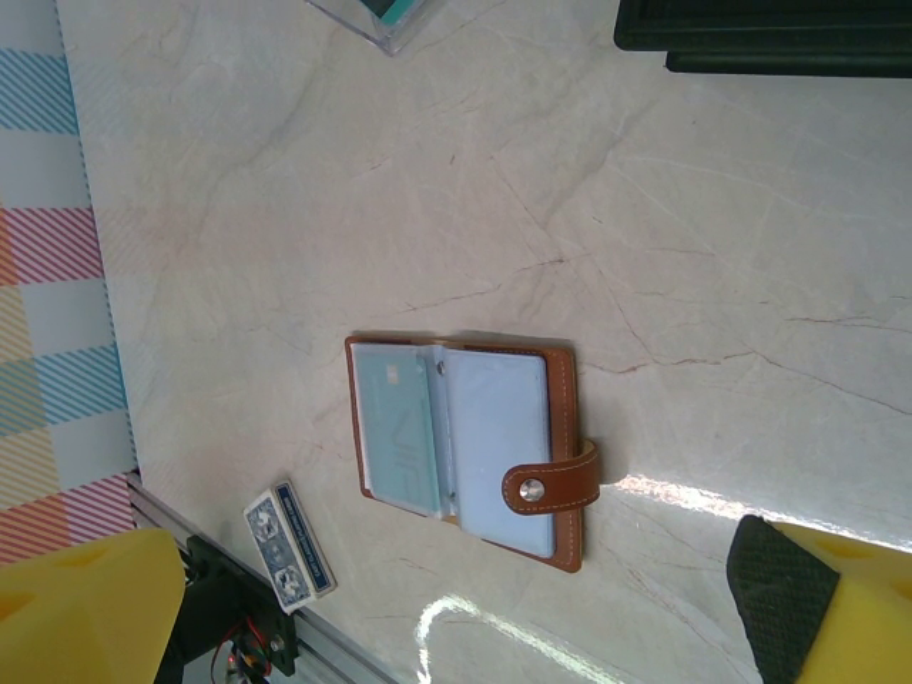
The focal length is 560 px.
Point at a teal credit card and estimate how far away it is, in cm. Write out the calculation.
Position in the image: (391, 374)
Opposite edges: (388, 345), (404, 508)
Size in the image = √((404 - 388)² + (508 - 345)²) = 164 px
Physical size ≈ 9.5 cm
Distance = focal length × physical size / size in the image = 560 × 9.5 / 164 = 32.4 cm
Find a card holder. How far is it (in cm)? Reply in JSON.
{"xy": [466, 442], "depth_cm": 27.9}
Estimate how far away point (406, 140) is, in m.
0.29
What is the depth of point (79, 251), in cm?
68.6
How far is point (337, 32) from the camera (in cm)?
30.6
